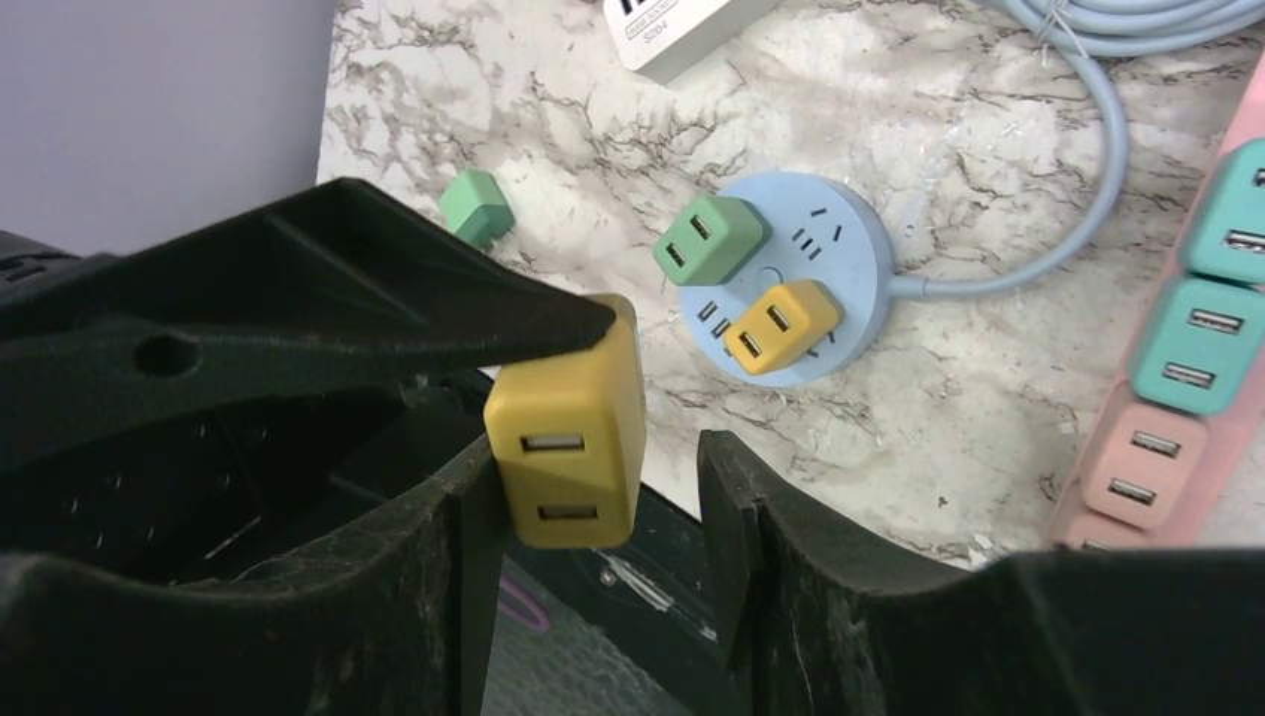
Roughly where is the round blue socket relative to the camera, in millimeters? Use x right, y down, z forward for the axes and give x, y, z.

(102, -40, 299)

